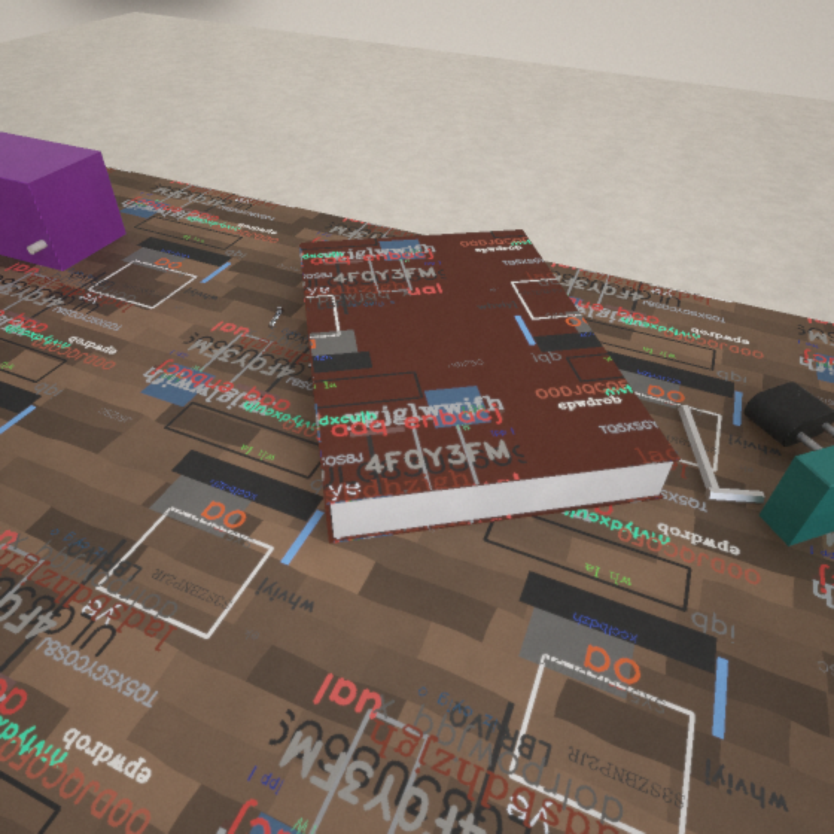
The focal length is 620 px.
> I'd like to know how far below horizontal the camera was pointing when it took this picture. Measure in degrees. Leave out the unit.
42
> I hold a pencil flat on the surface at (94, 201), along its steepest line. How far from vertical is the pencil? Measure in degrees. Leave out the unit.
0
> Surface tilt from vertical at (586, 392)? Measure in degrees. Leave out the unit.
90
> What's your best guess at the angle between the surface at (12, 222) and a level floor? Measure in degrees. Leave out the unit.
90
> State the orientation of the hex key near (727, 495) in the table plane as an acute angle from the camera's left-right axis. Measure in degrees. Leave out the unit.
85
